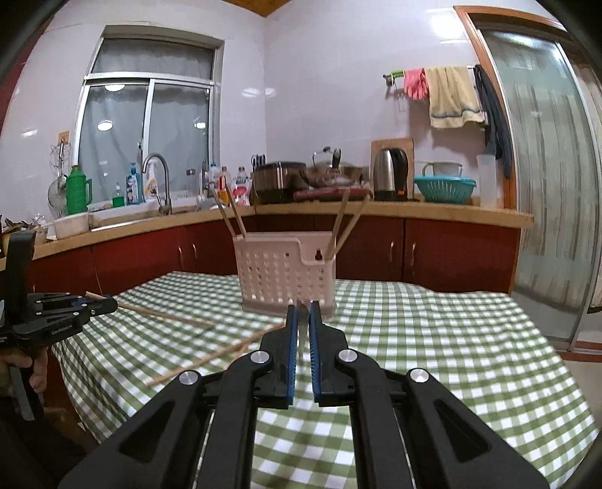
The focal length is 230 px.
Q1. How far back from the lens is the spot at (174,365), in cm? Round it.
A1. ~27 cm.

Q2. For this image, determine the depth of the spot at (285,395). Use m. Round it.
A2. ~0.06 m.

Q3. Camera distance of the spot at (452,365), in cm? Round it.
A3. ~23 cm.

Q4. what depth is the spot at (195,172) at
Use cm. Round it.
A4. ~142 cm.

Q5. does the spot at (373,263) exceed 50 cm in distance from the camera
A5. Yes.

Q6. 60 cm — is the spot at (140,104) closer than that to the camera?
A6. No.

